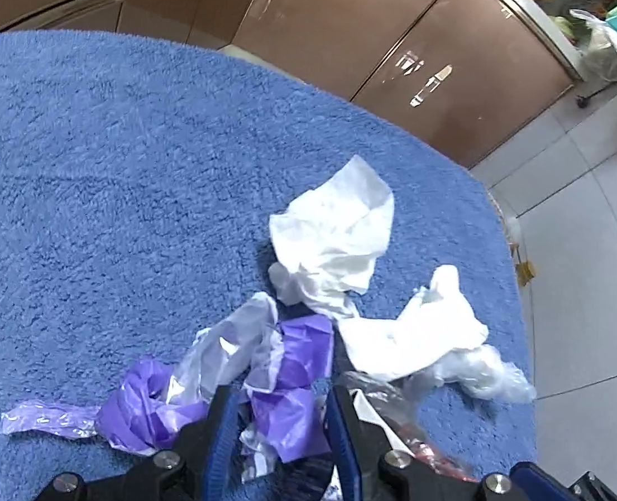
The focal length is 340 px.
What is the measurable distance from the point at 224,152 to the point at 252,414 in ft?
0.511

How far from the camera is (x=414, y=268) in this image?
242 mm

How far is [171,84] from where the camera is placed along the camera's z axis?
21.5 cm

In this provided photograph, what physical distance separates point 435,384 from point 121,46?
0.328 meters

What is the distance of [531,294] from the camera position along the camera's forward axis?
0.743 meters

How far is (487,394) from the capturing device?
0.199 m

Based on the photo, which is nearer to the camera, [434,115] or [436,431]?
[436,431]

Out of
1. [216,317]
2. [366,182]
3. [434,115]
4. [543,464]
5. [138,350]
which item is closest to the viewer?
[138,350]

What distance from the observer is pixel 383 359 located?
15.7cm

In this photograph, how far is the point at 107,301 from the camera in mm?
132

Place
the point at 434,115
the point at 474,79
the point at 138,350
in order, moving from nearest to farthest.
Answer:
the point at 138,350 < the point at 474,79 < the point at 434,115

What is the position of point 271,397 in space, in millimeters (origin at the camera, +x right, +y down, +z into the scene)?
(-13, 55, 119)

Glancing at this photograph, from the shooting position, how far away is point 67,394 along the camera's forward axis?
105 millimetres

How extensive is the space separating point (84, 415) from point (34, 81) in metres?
0.224

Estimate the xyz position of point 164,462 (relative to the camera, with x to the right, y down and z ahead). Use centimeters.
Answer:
(-3.4, 5.0, 6.6)

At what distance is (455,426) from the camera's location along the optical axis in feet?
0.641

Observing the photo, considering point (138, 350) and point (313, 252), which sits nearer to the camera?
point (138, 350)

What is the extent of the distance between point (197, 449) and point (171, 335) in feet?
0.242

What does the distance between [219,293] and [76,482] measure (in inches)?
4.46

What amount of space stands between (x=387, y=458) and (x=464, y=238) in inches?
10.64

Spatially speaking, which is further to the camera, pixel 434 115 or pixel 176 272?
pixel 434 115

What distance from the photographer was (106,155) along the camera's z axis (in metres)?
0.165

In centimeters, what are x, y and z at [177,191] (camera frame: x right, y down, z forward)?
(-7.0, -3.4, 17.6)
